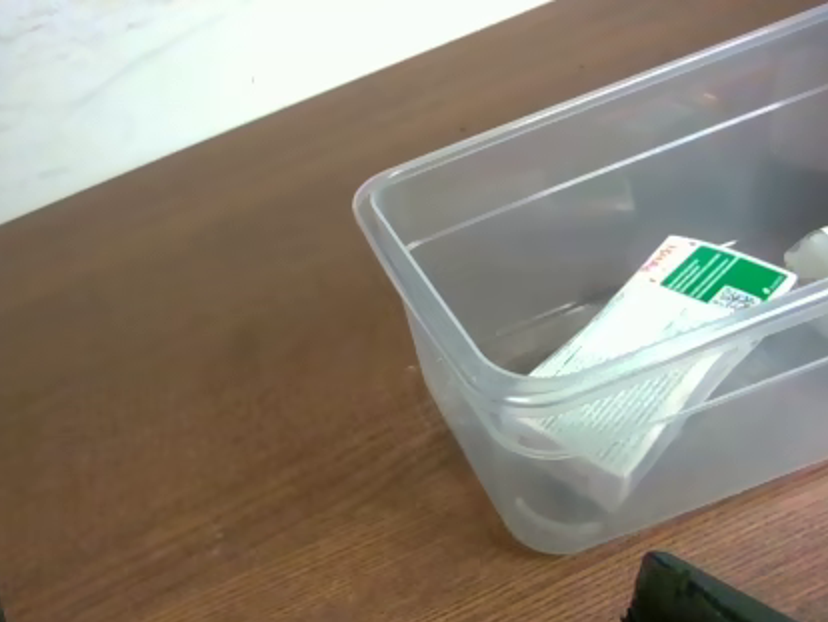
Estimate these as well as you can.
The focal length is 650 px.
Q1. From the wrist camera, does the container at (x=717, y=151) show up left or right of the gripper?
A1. Right

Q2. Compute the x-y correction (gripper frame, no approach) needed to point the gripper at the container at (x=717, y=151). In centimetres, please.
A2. Right: 17.1 centimetres, up: 3.1 centimetres

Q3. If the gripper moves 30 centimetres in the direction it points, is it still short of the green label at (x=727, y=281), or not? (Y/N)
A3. N

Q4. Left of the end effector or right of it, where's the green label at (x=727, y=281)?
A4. Right

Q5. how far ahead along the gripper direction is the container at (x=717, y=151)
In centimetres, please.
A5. 22.0 centimetres

